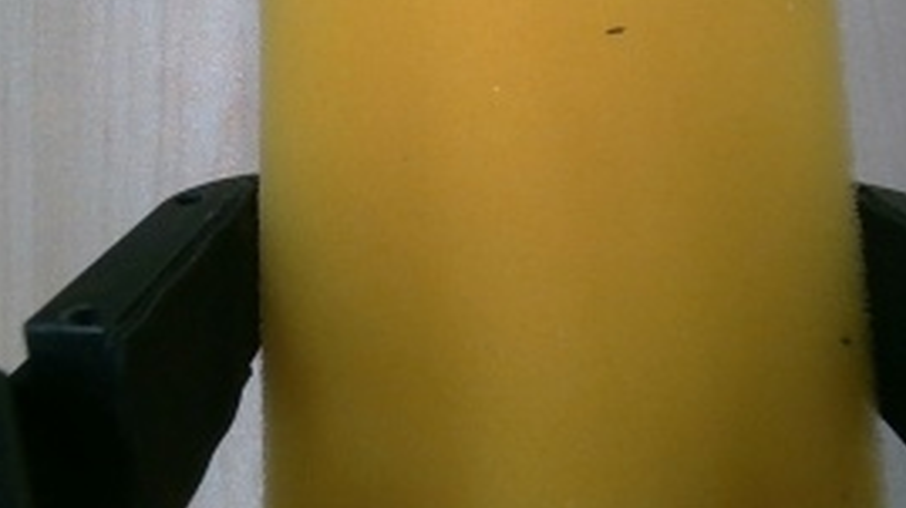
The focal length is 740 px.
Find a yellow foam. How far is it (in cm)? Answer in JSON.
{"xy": [560, 287], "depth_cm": 7.2}
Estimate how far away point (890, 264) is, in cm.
7.6
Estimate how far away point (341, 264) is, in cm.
7.4
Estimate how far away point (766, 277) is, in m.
0.07
